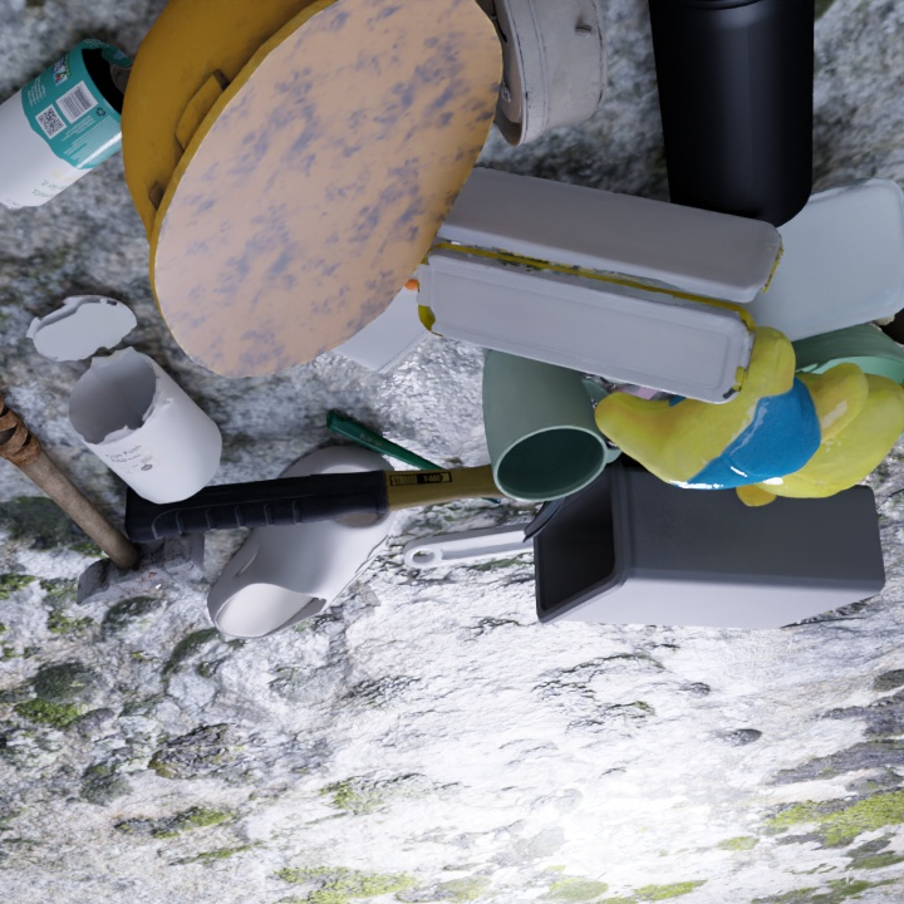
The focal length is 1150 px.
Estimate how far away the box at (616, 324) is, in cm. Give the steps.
Edge pixels: (419, 268), (753, 342)
True size ≈ 20.5 cm
Apparent size = √((753 − 419)² + (342 − 268)²) = 342 px
Distance = focal length × true size / apparent size = 1150 × 20.5 / 342 = 68.9 cm
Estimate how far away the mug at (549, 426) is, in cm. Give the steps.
Edge pixels: (540, 362), (540, 501)
True size ≈ 10.3 cm
Apparent size = 501 − 362 = 139 px
Distance = focal length × true size / apparent size = 1150 × 10.3 / 139 = 85.2 cm
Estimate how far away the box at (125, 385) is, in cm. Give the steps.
Edge pixels: (57, 309), (196, 493)
True size ≈ 16.0 cm
Apparent size = √((196 − 57)² + (493 − 309)²) = 231 px
Distance = focal length × true size / apparent size = 1150 × 16.0 / 231 = 79.7 cm
